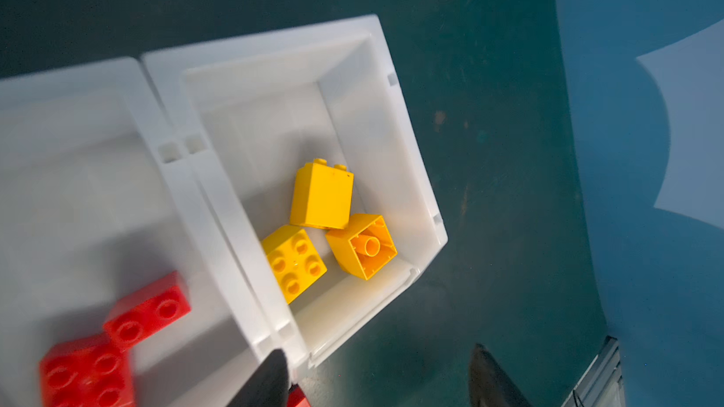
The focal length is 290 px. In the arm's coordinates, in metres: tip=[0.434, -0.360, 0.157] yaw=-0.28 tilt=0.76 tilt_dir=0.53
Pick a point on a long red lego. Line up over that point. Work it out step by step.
Long red lego: at (153, 306)
Spot straight below the gripper: (285, 283)
Error right in the image ≈ -0.063 m
Error up in the image ≈ -0.006 m
Image right, in the arm's axes = (cos(yaw), sin(yaw)) = (cos(-0.28), sin(-0.28)) = (0.961, -0.276)
Image up, in the arm's axes = (-sin(yaw), cos(yaw)) = (0.276, 0.961)
Move = error right × image right + error up × image up = -0.063 × (0.961, -0.276) + (-0.006) × (0.276, 0.961) = (-0.062, 0.012) m
Goal = tip + move = (0.434, -0.360) + (-0.062, 0.012) = (0.372, -0.348) m
Distance to move = √((-0.062)² + 0.012²) = 0.063 m
Lined up to begin with (within 0.02 m)? 0.063 ≥ 0.02, so no
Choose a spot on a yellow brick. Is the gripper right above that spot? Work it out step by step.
Yellow brick: at (322, 183)
Spot straight below the gripper: (285, 283)
Error right in the image ≈ 0.027 m
Error up in the image ≈ 0.056 m
Image right, in the arm's axes = (cos(yaw), sin(yaw)) = (cos(-0.28), sin(-0.28)) = (0.961, -0.276)
Image up, in the arm's axes = (-sin(yaw), cos(yaw)) = (0.276, 0.961)
Move = error right × image right + error up × image up = 0.027 × (0.961, -0.276) + 0.056 × (0.276, 0.961) = (0.041, 0.046) m
Goal = tip + move = (0.434, -0.360) + (0.041, 0.046) = (0.475, -0.314) m
Distance to move = √(0.041² + 0.046²) = 0.062 m
Lined up (within 0.02 m)? 0.062 ≥ 0.02, so no
